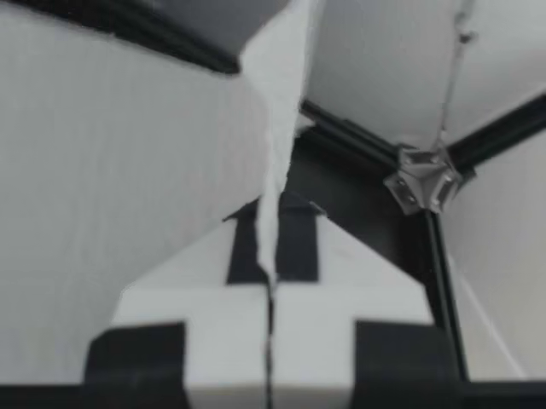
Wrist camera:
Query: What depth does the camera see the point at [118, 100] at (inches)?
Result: 13.4
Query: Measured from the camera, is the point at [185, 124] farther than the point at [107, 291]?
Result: yep
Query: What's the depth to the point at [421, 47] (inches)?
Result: 19.8
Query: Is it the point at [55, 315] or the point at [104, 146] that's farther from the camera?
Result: point at [104, 146]
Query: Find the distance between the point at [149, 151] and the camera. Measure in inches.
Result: 13.3
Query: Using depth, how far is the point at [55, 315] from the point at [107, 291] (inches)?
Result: 1.2
